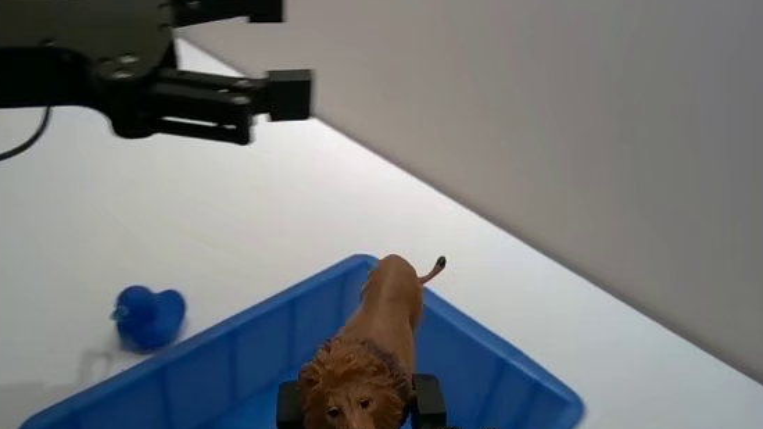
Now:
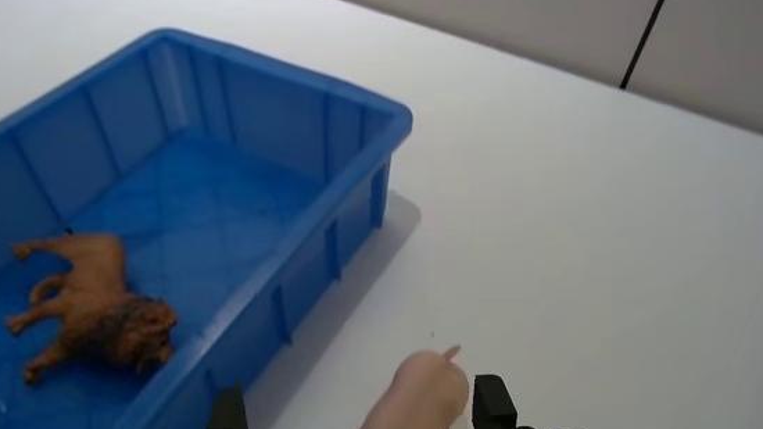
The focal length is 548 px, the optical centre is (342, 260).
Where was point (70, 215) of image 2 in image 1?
[244, 399]
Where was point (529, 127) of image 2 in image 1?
[675, 412]
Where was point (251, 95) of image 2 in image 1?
[429, 333]
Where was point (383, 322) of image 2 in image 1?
out of view
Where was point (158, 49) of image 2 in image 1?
[356, 272]
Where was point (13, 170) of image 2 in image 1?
[222, 360]
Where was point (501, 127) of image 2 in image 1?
[646, 405]
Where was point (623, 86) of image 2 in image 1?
out of view
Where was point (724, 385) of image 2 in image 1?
out of view
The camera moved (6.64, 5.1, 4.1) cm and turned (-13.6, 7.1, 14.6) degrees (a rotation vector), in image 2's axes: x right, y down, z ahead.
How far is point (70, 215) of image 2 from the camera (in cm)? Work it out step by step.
Same point in image 1: (244, 399)
Lens distortion: small
With the camera's turn undone = (244, 399) rotated by (13.6, -7.1, -14.6) degrees = (199, 298)
Shift in x = 199 − 70 = 129 px
Pixels from centre = 199 − 342 = -143 px
Depth = (focal length × move right − pixels from centre × move ahead) ÷ shift = (548 × 6.64 − (-143) × 4.1) ÷ 129 = (3638.72 − (-586.3)) ÷ 129 = 4225.02 ÷ 129 = 32.8 cm
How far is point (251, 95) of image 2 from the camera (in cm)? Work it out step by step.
Same point in image 1: (429, 333)
Lens distortion: small
With the camera's turn undone = (429, 333) rotated by (13.6, -7.1, -14.6) degrees = (360, 188)
Shift in x = 360 − 251 = 109 px
Pixels from centre = 360 − 342 = 18 px
Depth = (focal length × move right − pixels from centre × move ahead) ÷ shift = (548 × 6.64 − 18 × 4.1) ÷ 109 = (3638.72 − 73.8) ÷ 109 = 3564.92 ÷ 109 = 32.7 cm
